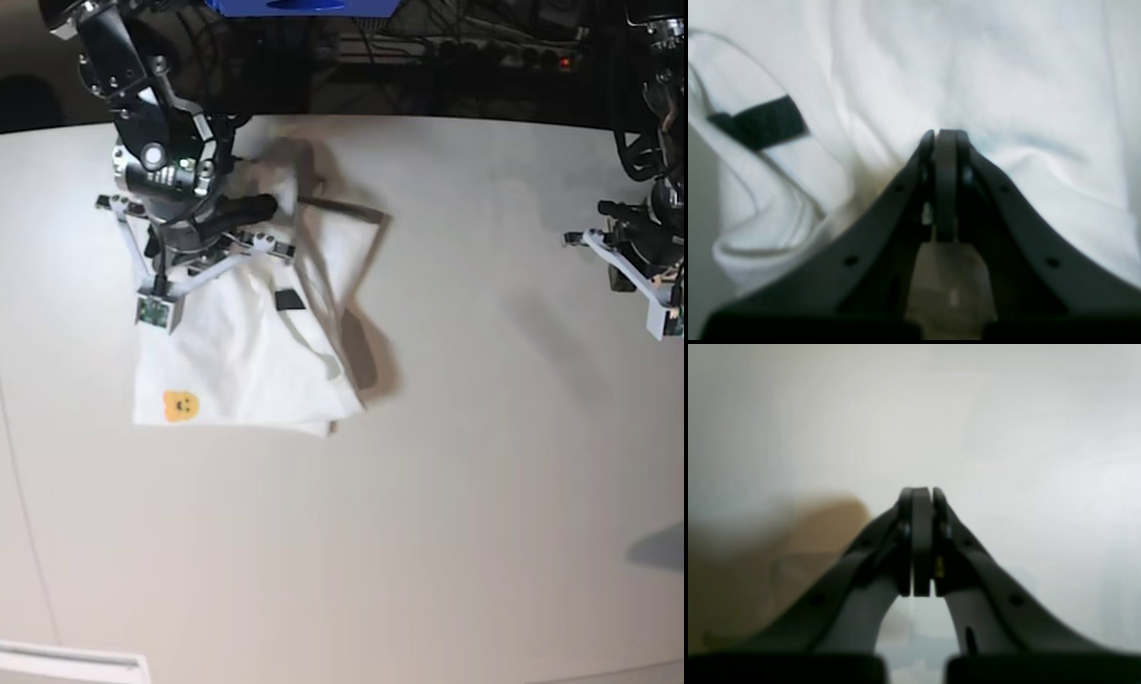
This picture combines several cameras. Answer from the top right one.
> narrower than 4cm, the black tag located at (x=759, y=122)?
Yes.
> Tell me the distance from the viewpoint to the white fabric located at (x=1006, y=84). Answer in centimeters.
13.2cm.
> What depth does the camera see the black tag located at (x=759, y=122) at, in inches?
5.9in.
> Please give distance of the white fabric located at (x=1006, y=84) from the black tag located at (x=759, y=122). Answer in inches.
5.6in.
